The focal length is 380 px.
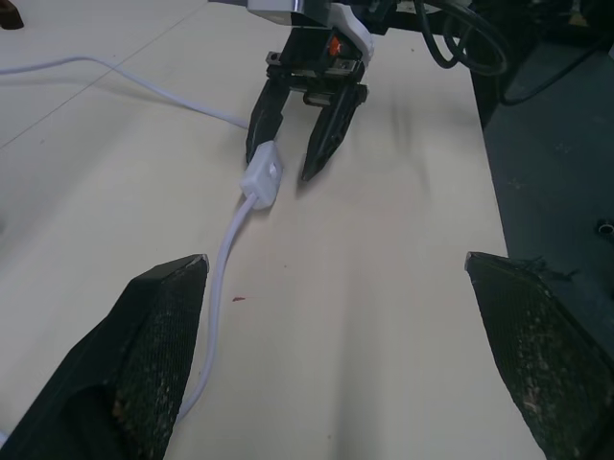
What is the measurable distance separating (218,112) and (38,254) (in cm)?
18.2

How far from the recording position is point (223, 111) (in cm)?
34.4

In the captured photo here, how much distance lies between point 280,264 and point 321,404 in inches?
3.34

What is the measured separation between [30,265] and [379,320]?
205 millimetres

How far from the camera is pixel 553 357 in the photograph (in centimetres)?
6.6

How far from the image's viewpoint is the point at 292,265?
0.762 ft

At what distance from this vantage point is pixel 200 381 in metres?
0.177

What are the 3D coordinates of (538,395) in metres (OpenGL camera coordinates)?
(0.044, -0.031, -0.070)

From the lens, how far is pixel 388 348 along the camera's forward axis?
0.197 meters

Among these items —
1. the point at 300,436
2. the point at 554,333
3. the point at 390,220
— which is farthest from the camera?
the point at 390,220

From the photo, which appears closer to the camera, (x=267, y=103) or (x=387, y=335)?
(x=387, y=335)

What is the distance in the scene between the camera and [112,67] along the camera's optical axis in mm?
390

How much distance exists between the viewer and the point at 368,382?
0.186 m

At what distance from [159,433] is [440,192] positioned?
0.893 feet

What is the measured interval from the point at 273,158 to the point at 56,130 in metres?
0.200

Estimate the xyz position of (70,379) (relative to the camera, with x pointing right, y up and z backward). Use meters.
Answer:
(-0.036, -0.022, -0.057)

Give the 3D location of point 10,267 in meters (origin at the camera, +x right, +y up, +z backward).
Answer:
(-0.174, -0.021, -0.218)

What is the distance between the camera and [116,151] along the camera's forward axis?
30.1 centimetres

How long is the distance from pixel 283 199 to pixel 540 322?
0.214m

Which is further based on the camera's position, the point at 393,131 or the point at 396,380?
the point at 393,131

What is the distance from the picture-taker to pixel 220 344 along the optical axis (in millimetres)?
193

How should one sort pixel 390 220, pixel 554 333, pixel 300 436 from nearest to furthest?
pixel 554 333 → pixel 300 436 → pixel 390 220

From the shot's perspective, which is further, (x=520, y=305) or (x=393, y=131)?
(x=393, y=131)
